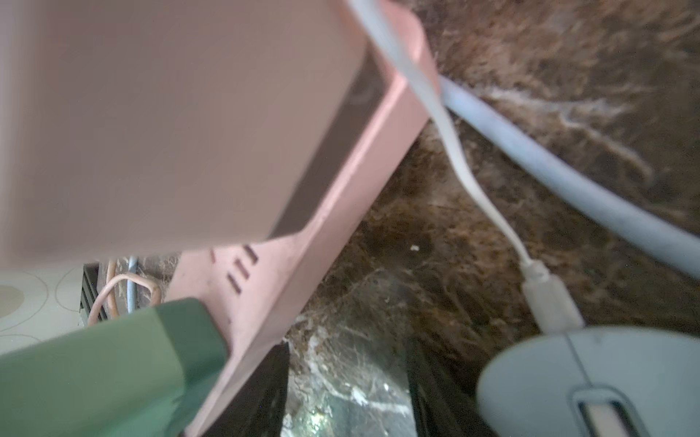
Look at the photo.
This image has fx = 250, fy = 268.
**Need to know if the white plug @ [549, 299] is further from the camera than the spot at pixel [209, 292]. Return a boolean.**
false

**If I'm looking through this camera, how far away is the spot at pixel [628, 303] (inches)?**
2.6 in

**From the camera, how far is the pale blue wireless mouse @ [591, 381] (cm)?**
5.7 cm

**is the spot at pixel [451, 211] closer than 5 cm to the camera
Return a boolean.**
false

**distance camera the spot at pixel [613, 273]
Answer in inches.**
2.7 in

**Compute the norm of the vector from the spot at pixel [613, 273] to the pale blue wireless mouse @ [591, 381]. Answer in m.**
0.029 m

